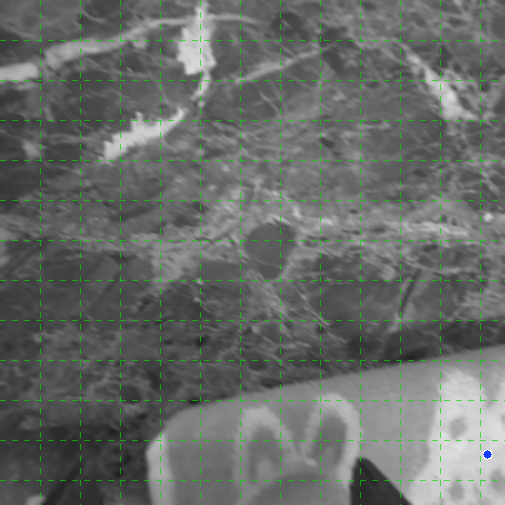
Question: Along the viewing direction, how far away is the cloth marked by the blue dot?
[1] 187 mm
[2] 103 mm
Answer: 2

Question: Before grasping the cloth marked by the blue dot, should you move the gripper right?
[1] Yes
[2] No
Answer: 1

